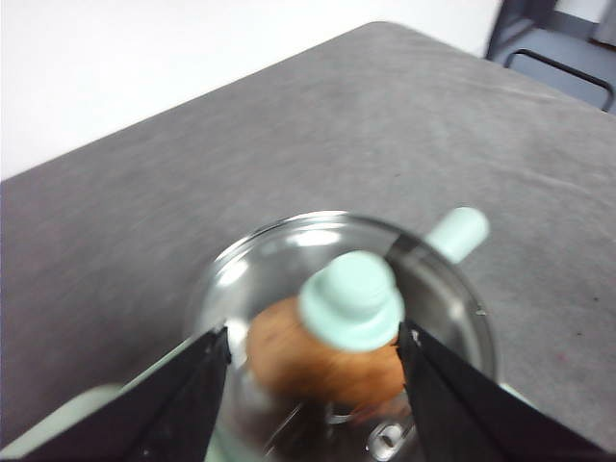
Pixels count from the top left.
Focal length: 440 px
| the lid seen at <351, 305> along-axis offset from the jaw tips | 6.5 centimeters |
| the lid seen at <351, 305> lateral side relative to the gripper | Right |
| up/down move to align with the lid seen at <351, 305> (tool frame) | Down 2.8 centimeters |
